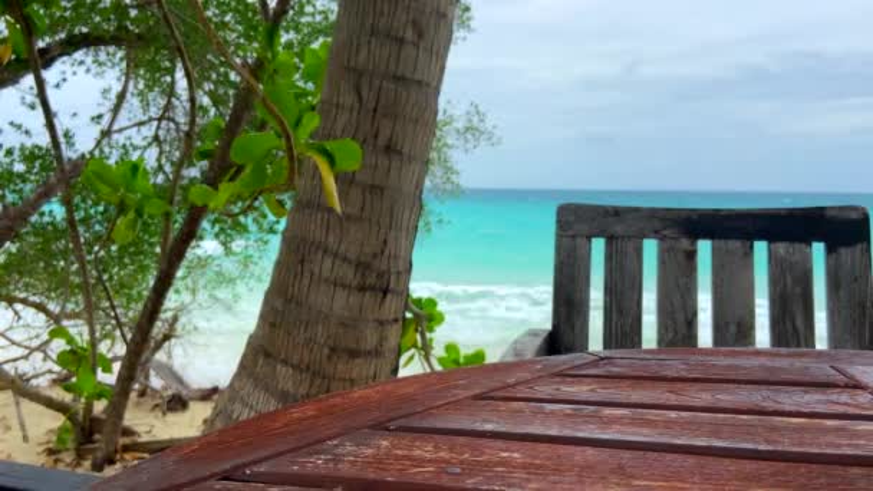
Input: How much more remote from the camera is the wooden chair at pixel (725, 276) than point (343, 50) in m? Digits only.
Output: 0.50
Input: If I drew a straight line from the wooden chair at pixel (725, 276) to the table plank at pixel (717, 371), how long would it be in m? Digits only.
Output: 0.68
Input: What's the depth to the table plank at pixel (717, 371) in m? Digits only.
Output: 1.49
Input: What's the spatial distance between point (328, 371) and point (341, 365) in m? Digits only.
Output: 0.02
